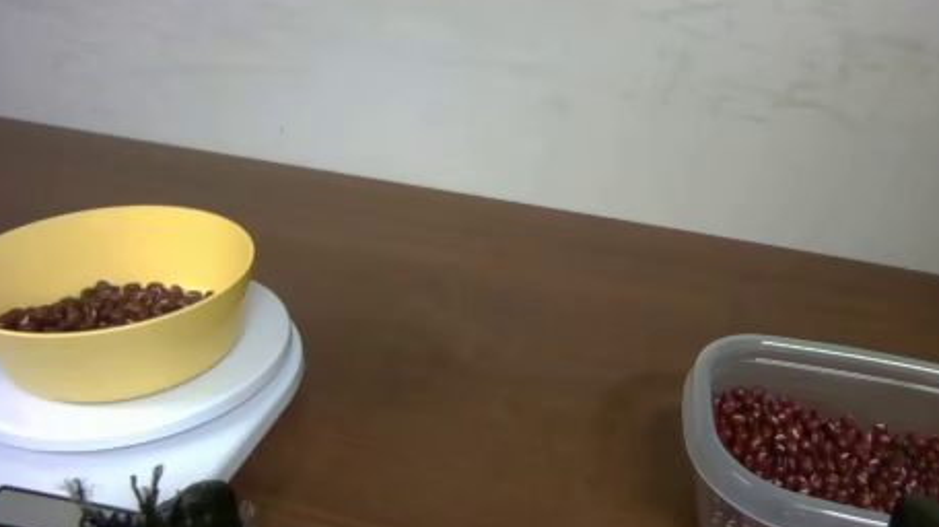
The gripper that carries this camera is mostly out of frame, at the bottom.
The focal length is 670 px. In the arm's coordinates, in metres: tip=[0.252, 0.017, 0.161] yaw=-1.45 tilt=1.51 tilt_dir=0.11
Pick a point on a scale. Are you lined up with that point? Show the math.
Scale: at (5, 441)
Going straight down, the gripper lands: below the picture
Error right in the picture ≈ -0.224 m
Error up in the picture ≈ 0.144 m
Picture right, in the arm's axes = (cos(yaw), sin(yaw)) = (cos(-1.45), sin(-1.45)) = (0.121, -0.993)
Picture up, in the arm's axes = (-sin(yaw), cos(yaw)) = (0.993, 0.121)
Move = error right × picture right + error up × picture up = -0.224 × (0.121, -0.993) + 0.144 × (0.993, 0.121) = (0.116, 0.240) m
New position = tip + move = (0.252, 0.017) + (0.116, 0.240) = (0.368, 0.257) m
Length of the move = √(0.116² + 0.240²) = 0.267 m
Lined up (within 0.02 m)? 0.267 ≥ 0.02, so no
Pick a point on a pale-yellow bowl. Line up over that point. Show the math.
Pale-yellow bowl: at (118, 246)
Going straight down, the gripper lands: below the picture
Error right in the picture ≈ -0.229 m
Error up in the picture ≈ 0.246 m
Picture right, in the arm's axes = (cos(yaw), sin(yaw)) = (cos(-1.45), sin(-1.45)) = (0.121, -0.993)
Picture up, in the arm's axes = (-sin(yaw), cos(yaw)) = (0.993, 0.121)
Move = error right × picture right + error up × picture up = -0.229 × (0.121, -0.993) + 0.246 × (0.993, 0.121) = (0.217, 0.257) m
New position = tip + move = (0.252, 0.017) + (0.217, 0.257) = (0.469, 0.274) m
Length of the move = √(0.217² + 0.257²) = 0.336 m
Lined up to begin with (within 0.02 m)? 0.336 ≥ 0.02, so no
